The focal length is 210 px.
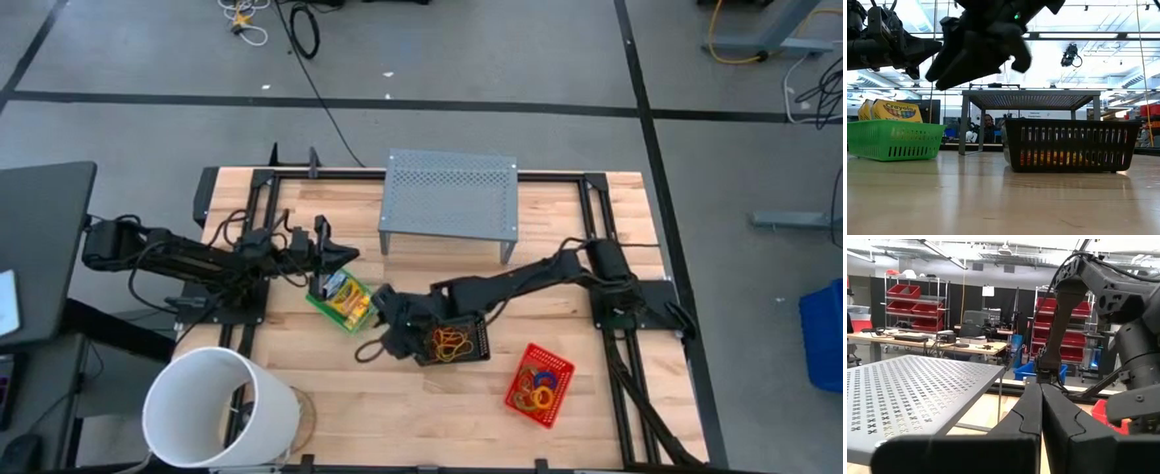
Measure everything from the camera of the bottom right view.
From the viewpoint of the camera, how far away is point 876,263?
480.8 centimetres

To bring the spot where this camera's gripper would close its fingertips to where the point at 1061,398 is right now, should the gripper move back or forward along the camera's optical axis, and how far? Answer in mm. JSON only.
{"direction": "back", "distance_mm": 23}

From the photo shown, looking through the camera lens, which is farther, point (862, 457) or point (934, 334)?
point (934, 334)

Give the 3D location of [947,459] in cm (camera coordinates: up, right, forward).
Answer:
(-1.8, -0.9, 3.7)

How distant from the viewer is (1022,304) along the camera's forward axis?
462.5 cm

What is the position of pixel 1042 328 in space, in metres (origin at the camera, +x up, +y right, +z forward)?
(0.594, 0.831, 4.371)

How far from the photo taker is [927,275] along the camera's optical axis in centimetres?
468.4

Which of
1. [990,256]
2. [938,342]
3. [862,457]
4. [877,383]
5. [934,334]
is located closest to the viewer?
[862,457]

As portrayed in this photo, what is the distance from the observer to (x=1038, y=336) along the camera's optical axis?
4390 millimetres

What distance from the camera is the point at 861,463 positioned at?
0.17m

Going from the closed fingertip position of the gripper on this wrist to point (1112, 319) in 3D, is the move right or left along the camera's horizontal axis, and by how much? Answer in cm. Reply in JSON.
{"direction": "right", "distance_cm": 12.1}

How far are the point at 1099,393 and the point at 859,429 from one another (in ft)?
2.37

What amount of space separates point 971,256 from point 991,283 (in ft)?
2.36

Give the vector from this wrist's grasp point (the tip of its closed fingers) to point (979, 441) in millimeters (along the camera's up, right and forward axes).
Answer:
(6, -24, -72)

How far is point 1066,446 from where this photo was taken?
0.199 ft

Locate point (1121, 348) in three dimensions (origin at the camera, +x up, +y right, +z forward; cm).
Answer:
(1.0, 14.2, 24.1)

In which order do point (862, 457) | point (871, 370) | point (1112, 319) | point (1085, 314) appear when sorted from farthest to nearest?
point (1085, 314) > point (871, 370) > point (1112, 319) > point (862, 457)

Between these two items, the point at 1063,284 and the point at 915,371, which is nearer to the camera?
the point at 915,371

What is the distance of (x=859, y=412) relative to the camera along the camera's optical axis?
0.23 m

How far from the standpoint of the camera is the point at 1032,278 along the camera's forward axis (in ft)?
15.84

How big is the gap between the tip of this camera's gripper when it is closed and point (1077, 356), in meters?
4.45

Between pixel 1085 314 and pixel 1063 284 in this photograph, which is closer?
pixel 1063 284

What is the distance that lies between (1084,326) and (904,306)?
3831 mm

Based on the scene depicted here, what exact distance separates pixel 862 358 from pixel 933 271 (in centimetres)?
254.4

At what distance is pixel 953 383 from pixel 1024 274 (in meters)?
4.94

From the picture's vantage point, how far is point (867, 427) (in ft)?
0.65

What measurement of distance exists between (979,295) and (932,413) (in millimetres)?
4760
